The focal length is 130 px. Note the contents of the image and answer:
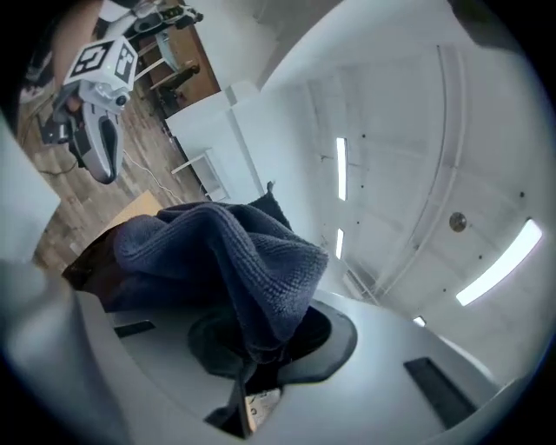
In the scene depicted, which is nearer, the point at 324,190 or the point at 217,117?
the point at 217,117

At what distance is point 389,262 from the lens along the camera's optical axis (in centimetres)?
238.2

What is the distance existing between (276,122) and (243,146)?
3.188ft

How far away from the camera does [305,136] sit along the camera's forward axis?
298.9cm

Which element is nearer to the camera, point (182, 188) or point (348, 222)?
point (182, 188)

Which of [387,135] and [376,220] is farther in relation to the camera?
[376,220]

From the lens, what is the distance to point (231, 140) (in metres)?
2.69

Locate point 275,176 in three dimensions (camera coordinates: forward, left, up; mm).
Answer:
(3470, -10, 1204)

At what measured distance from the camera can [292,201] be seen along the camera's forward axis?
4.02m

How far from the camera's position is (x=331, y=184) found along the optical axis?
3.44 metres

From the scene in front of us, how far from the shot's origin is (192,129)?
2294 millimetres

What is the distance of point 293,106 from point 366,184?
2.44 m

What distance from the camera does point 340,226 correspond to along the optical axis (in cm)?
396.1

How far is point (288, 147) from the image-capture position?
3.08 metres

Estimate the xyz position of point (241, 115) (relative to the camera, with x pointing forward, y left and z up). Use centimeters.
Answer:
(240.9, 74.1, 235.0)

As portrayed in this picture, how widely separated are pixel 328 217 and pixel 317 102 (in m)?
3.36

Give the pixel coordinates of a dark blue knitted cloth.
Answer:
[235,253]

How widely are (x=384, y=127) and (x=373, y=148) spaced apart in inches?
17.22
